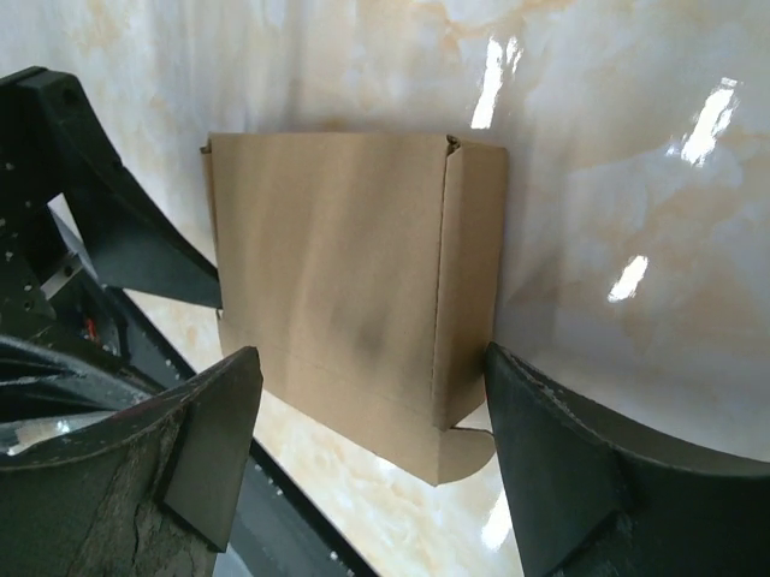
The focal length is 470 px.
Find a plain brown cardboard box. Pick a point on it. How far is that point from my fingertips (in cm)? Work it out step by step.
Where the fingertips would meet: pixel (373, 356), depth ≈ 14.9 cm
Plain brown cardboard box: pixel (359, 241), depth ≈ 14.7 cm
Forward = object depth - fingertip depth = 14.7 - 14.9 = -0.2 cm
Right of the fingertips ≈ -0.4 cm
Down from the fingertips ≈ -3.6 cm
Distance = sqrt(forward^2 + right^2 + down^2) = sqrt((-0.2)^2 + (-0.4)^2 + (-3.6)^2) = 3.6 cm
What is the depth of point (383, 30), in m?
0.153
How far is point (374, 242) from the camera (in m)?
0.142
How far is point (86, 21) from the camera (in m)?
0.310
